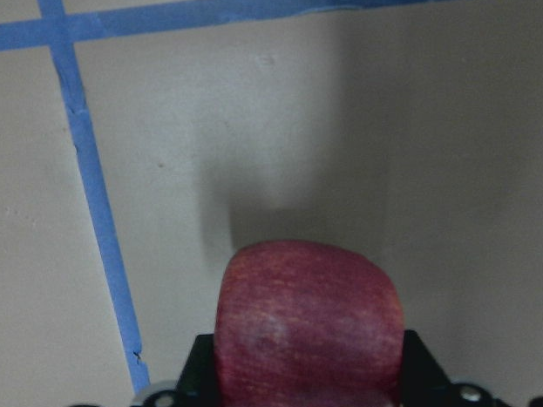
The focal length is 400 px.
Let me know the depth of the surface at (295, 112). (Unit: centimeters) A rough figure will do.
The surface at (295, 112) sits about 17 cm away.

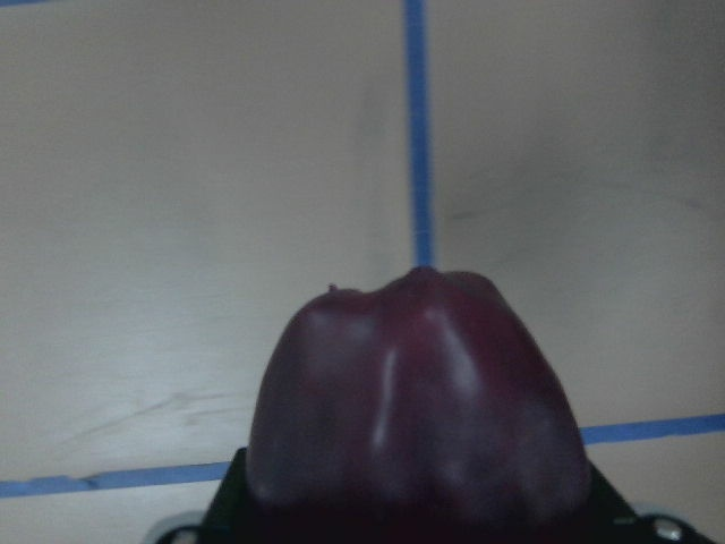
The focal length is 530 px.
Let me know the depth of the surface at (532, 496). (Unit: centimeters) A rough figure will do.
The surface at (532, 496) sits about 13 cm away.

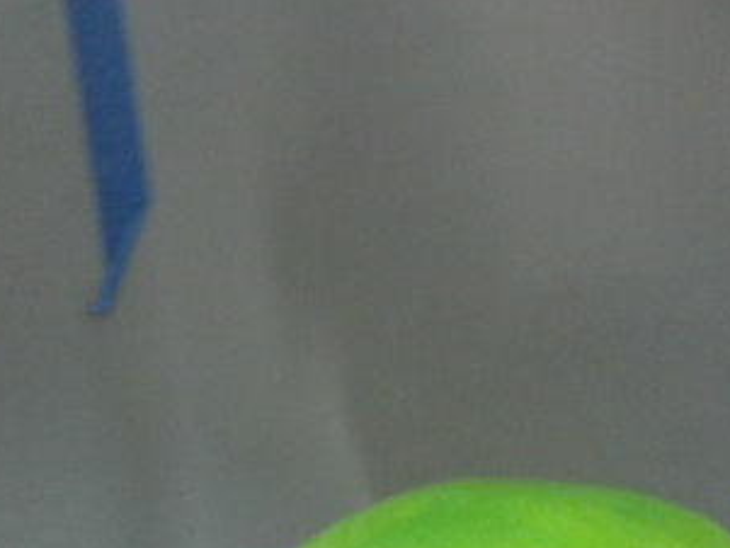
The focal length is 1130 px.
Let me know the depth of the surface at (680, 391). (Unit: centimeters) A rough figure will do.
The surface at (680, 391) sits about 21 cm away.

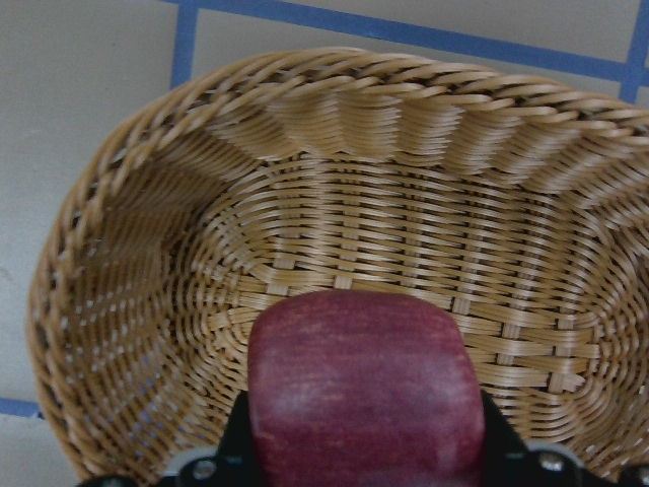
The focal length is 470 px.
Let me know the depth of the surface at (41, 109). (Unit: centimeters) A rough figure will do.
The surface at (41, 109) sits about 25 cm away.

